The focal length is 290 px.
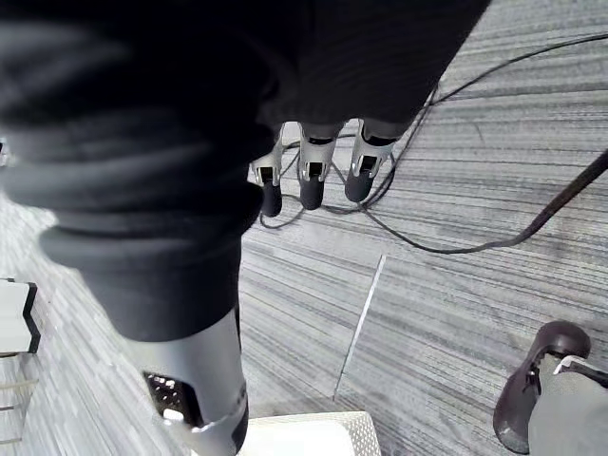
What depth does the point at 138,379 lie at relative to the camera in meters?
1.016

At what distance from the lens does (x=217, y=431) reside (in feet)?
0.229

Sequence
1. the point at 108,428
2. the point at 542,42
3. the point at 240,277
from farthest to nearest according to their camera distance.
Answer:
the point at 108,428 → the point at 240,277 → the point at 542,42

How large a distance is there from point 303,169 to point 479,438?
1.691ft

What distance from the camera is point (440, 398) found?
0.473 metres

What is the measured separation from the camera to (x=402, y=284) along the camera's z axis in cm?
54.7

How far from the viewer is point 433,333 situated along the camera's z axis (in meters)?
0.500

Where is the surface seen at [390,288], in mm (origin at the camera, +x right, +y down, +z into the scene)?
(186, 98, 558)

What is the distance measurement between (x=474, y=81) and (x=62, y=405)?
198.4 cm

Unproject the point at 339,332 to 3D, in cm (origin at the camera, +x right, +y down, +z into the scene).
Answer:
(9.4, 19.8, 60.4)

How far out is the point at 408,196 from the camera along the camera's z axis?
1.883 ft

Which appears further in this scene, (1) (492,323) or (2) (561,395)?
(1) (492,323)

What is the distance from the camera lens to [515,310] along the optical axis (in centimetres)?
44.4

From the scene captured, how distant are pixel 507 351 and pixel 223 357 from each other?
0.528m

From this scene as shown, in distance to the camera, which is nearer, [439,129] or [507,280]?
[507,280]

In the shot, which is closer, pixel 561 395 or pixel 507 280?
pixel 561 395

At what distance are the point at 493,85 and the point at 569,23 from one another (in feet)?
0.470

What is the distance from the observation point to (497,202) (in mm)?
486

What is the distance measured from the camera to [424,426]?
47.8cm

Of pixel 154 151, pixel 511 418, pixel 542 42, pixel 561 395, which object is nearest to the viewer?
pixel 154 151

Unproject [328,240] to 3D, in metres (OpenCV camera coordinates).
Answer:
(0.077, 0.007, 0.667)

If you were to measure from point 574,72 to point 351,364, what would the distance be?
2.078 feet

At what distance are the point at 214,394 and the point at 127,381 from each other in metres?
1.250
